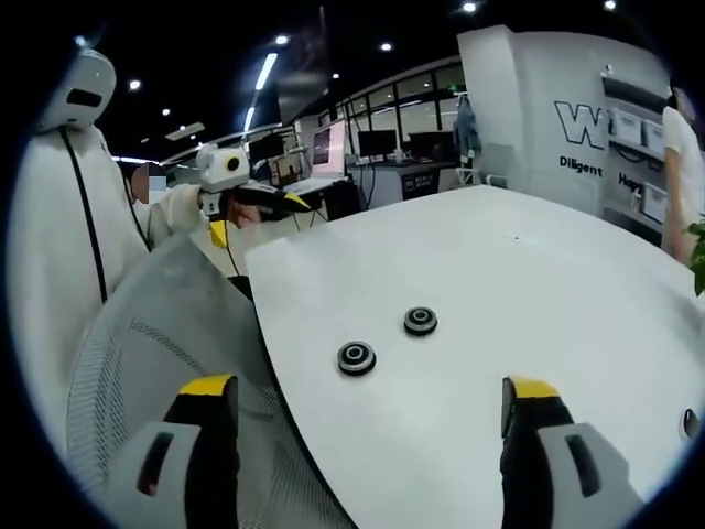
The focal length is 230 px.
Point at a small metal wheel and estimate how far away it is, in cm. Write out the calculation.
Position in the image: (356, 357)
Endpoints: (338, 358), (376, 358)
Size in pixels = 376 − 338 = 38 px
True size ≈ 4.3 cm
Distance from the camera = focal length × true size ÷ size in pixels = 230 × 4.3 ÷ 38 = 26.0 cm
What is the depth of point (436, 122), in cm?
320.8
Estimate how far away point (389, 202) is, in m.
2.45
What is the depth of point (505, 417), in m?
0.07
